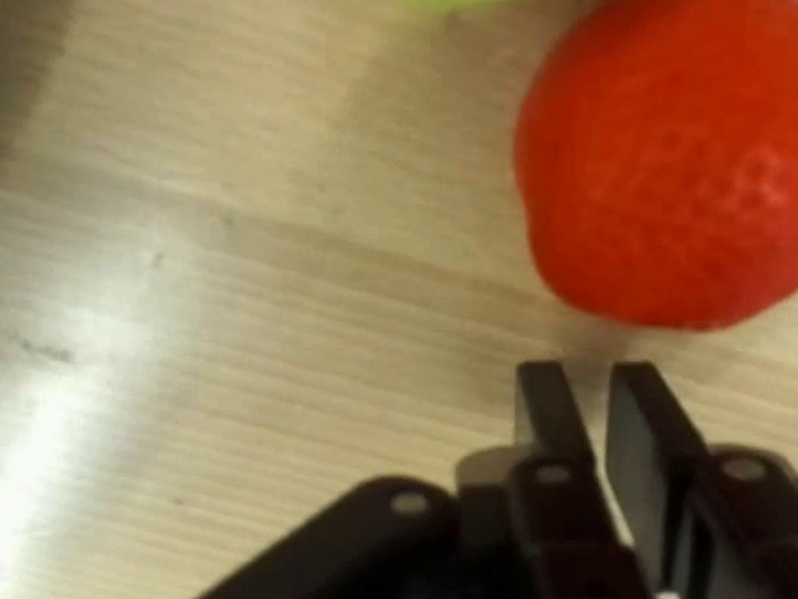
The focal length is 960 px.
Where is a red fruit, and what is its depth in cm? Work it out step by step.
Position in the image: (698, 109)
Edges: (600, 8), (777, 302)
Apparent size = √((777 − 600)² + (302 − 8)²) = 343 px
Physical size ≈ 4.2 cm
Depth = focal length × physical size / apparent size = 960 × 4.2 / 343 = 11.8 cm
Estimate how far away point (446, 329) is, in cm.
16.9
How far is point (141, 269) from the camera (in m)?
0.167
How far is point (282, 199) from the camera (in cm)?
15.8
